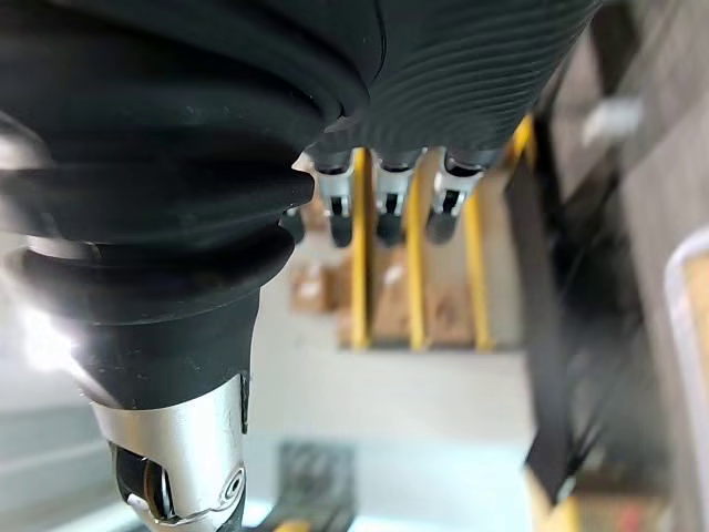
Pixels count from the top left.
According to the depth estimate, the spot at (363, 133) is 9 cm from the camera.
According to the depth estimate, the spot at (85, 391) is 7 cm from the camera.
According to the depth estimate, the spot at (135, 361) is 7 cm from the camera.
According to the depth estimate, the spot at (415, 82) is 7 cm from the camera.
